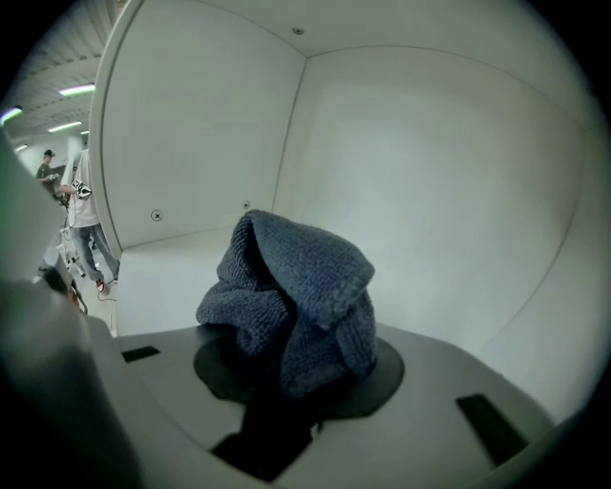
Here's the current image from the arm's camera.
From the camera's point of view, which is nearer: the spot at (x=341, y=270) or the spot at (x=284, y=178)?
spot at (x=341, y=270)

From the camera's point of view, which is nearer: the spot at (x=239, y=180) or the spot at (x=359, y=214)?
spot at (x=359, y=214)

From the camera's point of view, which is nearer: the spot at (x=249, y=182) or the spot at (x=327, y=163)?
spot at (x=327, y=163)

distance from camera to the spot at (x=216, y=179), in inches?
6.6

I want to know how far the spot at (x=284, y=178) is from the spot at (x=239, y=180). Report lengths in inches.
3.0

